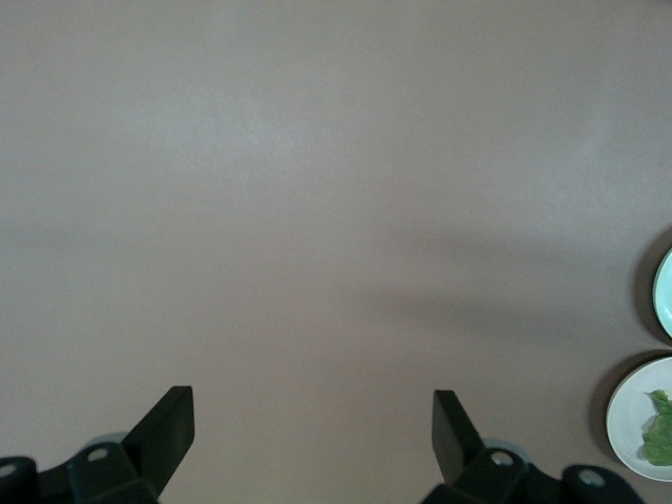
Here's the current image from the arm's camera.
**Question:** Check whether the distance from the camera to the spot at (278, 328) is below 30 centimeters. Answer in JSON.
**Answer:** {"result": false}

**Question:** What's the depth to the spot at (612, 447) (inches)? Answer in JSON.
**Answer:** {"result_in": 23.1}

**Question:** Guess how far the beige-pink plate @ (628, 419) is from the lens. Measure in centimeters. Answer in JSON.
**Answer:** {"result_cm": 60.1}

